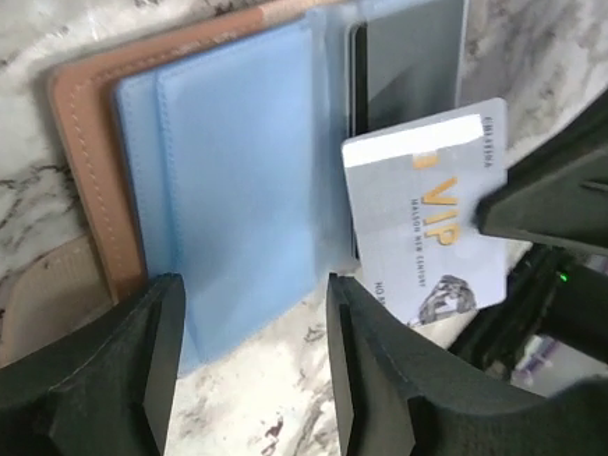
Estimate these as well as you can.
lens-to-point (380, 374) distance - 8 centimeters
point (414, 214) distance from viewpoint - 19 centimeters
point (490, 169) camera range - 18 centimeters
